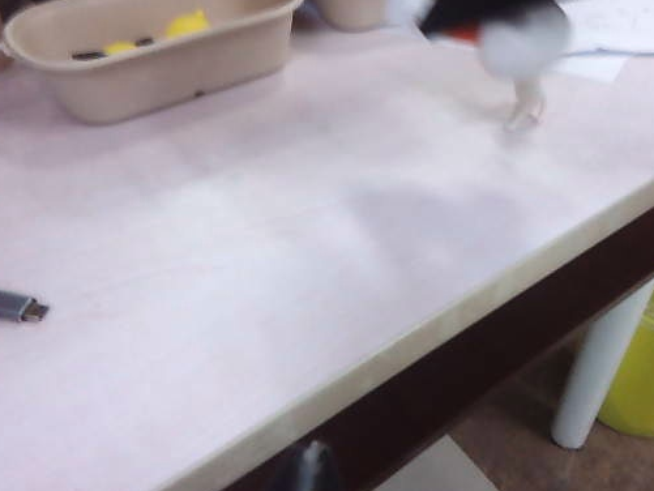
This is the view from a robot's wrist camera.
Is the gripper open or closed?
I can't tell, because only a blurry dark tip shows at the bottom edge.

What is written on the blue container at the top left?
That container is beige, not blue.

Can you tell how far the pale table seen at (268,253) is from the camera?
That's 29 centimetres.

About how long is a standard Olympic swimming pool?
50 metres

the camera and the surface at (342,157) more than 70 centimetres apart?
no

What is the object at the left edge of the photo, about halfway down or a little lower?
It is a grey cable connector with a metal plug.

